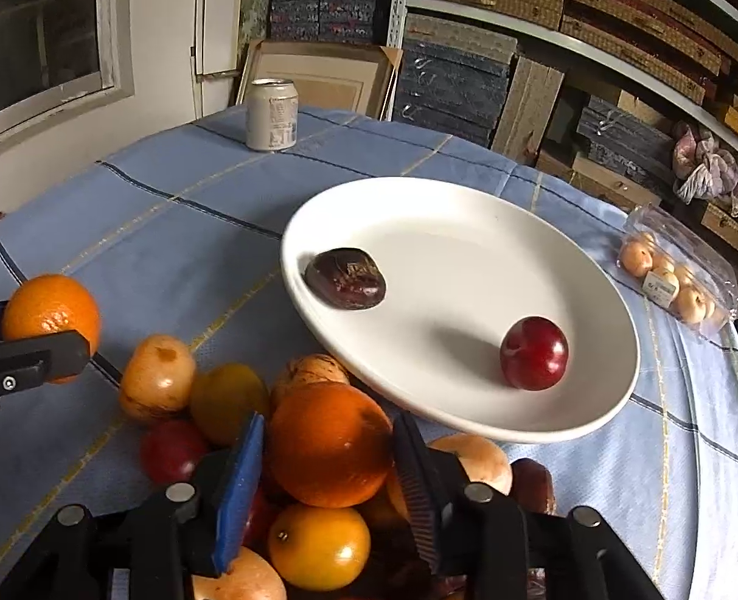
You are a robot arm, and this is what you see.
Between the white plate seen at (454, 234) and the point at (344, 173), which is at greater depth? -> Comparing the point at (344, 173) and the white plate seen at (454, 234), the more distant object is the point at (344, 173).
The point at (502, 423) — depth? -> The point at (502, 423) appears at a camera distance of 17.7 centimetres.
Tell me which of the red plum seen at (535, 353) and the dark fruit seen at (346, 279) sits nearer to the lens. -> In the depth comparison of the red plum seen at (535, 353) and the dark fruit seen at (346, 279), the closer one is the red plum.
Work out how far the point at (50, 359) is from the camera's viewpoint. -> Judging by eye, the point at (50, 359) is 9.8 centimetres from the camera.
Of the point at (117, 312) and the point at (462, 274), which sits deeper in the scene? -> In terms of distance to the camera, between the point at (117, 312) and the point at (462, 274) the larger belongs to the point at (462, 274).
